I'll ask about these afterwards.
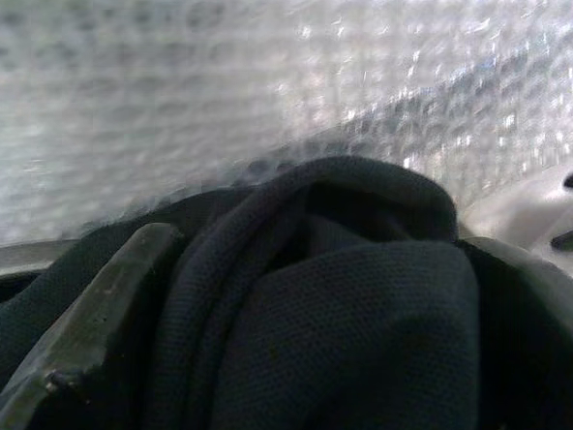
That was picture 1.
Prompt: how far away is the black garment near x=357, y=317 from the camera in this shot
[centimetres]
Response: 6.0 cm.

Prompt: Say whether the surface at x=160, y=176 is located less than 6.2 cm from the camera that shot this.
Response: No.

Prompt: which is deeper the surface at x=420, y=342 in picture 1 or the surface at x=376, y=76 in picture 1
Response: The surface at x=376, y=76 in picture 1.

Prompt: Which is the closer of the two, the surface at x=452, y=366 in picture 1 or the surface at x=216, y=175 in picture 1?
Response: The surface at x=452, y=366 in picture 1.

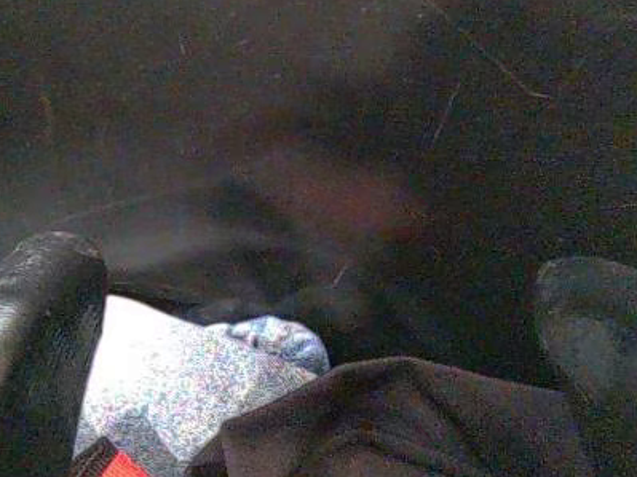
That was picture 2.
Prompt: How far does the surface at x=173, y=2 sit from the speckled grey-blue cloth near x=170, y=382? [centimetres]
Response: 12.4 cm.

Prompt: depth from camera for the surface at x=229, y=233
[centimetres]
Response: 20.7 cm.

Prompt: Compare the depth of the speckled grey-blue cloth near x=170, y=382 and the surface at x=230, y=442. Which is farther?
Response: The speckled grey-blue cloth near x=170, y=382.

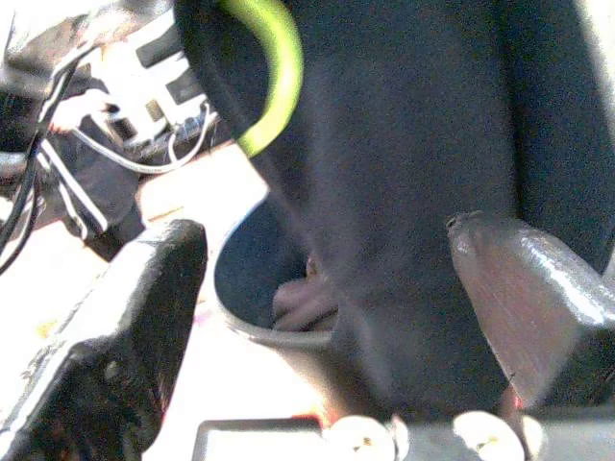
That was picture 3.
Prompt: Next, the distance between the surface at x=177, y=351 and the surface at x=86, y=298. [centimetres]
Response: 2.0 cm.

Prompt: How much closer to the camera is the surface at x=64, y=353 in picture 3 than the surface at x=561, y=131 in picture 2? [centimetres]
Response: 8.7 cm.

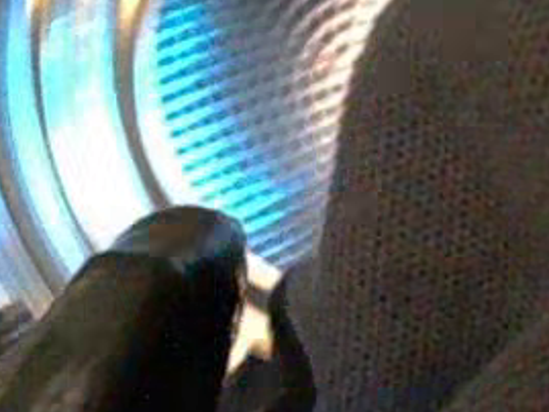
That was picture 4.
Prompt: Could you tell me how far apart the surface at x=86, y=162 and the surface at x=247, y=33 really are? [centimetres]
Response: 14.2 cm.

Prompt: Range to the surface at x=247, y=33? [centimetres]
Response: 54.8 cm.

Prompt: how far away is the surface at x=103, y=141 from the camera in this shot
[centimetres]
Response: 58.1 cm.

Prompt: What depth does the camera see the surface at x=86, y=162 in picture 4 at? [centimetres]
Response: 58.3 cm.

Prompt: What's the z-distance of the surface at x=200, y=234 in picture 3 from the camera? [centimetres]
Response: 9.3 cm.

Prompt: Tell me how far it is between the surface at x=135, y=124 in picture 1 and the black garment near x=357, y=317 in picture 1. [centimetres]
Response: 7.2 cm.

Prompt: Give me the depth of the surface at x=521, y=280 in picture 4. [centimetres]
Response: 6.3 cm.

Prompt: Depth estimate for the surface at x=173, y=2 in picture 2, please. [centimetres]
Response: 14.4 cm.

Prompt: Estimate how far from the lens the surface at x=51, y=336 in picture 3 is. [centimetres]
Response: 5.8 cm.

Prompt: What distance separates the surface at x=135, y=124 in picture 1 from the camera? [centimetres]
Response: 9.7 cm.

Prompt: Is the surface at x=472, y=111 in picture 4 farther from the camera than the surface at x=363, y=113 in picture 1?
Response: No.

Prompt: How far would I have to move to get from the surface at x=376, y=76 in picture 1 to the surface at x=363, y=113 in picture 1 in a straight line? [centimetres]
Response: 1.2 cm.

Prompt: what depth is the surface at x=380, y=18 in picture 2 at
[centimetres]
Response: 14.0 cm.

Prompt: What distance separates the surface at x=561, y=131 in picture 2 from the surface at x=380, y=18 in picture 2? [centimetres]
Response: 4.5 cm.

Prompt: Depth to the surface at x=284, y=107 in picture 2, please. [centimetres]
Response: 16.5 cm.

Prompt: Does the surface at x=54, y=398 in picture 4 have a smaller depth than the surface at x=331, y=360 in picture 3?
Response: Yes.

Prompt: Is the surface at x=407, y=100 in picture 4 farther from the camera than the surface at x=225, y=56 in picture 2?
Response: No.

